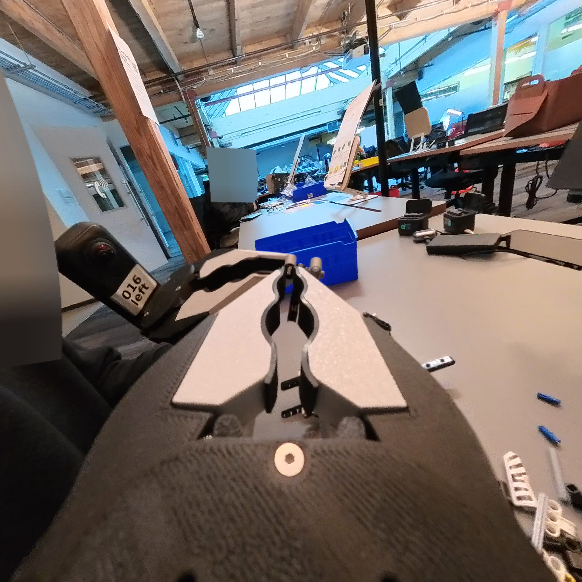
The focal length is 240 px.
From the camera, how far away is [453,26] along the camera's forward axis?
15.769 feet

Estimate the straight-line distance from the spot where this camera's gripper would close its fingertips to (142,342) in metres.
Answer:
2.445

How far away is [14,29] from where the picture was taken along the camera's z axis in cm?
295.5

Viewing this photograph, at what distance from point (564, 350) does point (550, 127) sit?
2167 mm

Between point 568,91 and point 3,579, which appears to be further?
point 568,91

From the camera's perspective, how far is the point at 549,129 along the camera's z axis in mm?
1566

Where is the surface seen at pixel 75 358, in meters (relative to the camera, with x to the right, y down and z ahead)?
(-0.273, 0.086, 0.309)

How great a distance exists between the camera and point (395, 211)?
0.911 metres

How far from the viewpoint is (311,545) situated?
0.130ft

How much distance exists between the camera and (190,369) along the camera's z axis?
0.073m

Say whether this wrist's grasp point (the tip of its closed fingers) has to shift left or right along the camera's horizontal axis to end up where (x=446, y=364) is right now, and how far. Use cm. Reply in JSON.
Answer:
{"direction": "right", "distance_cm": 17.5}

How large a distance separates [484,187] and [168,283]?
2.899m

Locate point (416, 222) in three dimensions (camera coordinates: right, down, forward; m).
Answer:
(0.356, -0.192, 0.689)

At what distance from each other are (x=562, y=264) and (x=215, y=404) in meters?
0.616

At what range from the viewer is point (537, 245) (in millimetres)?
497

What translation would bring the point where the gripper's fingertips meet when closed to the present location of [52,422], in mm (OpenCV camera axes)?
(-227, 139, 79)

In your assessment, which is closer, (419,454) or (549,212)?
(419,454)

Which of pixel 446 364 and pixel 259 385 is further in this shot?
pixel 446 364

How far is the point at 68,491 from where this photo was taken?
20.0 centimetres

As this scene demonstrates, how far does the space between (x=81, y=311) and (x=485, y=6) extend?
29.136 feet

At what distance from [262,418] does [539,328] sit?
374 millimetres

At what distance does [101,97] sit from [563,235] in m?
6.778

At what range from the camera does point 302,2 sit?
13.437 ft

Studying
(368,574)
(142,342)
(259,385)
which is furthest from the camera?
(142,342)

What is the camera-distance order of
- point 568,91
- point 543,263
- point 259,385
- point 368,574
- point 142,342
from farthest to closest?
point 142,342, point 568,91, point 543,263, point 259,385, point 368,574

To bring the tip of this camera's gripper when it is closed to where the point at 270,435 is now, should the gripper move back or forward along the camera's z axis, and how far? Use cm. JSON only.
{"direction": "forward", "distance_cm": 13.0}

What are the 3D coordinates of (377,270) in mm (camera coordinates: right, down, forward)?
(206, -48, 582)
